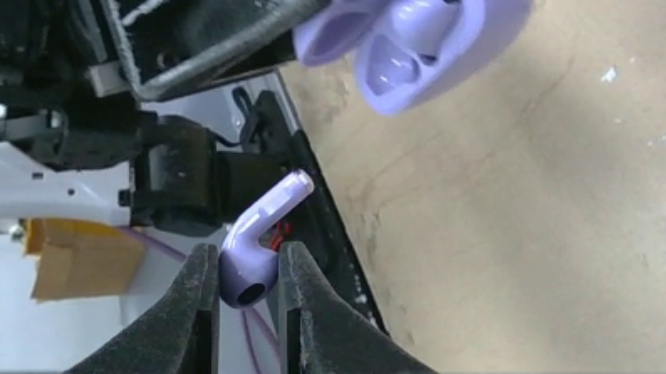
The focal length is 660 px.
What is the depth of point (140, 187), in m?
0.49
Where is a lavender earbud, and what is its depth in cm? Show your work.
Position in the image: (247, 262)
Opposite edges: (231, 306), (283, 178)
Apparent size = √((283 − 231)² + (306 − 178)²) = 138 px
Real size ≈ 3.0 cm
Depth = focal length × real size ÷ apparent size = 660 × 3.0 ÷ 138 = 14.3 cm
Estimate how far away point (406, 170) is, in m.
0.45
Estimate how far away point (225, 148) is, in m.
0.71
